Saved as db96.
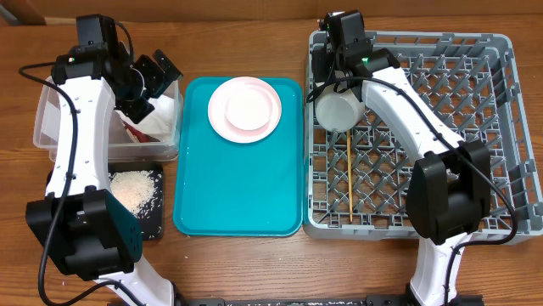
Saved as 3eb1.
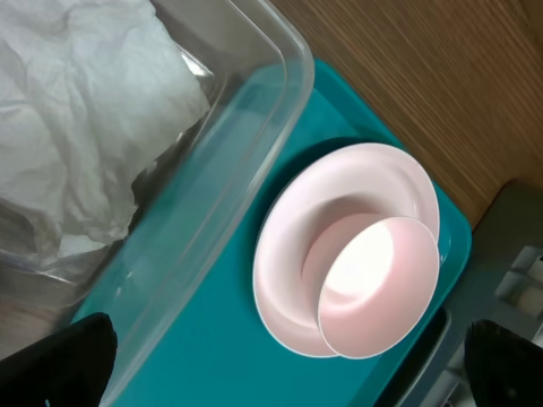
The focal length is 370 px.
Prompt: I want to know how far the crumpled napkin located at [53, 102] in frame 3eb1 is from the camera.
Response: Roughly 17.3 cm.

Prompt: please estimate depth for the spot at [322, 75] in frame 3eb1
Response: Roughly 26.1 cm.

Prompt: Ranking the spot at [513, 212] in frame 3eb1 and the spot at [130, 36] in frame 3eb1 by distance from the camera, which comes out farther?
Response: The spot at [513, 212] in frame 3eb1.

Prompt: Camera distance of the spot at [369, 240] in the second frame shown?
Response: Roughly 32.3 cm.

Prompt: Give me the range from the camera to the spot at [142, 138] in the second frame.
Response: Roughly 21.8 cm.

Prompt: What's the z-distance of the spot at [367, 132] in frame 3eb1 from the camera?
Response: Roughly 29.5 cm.

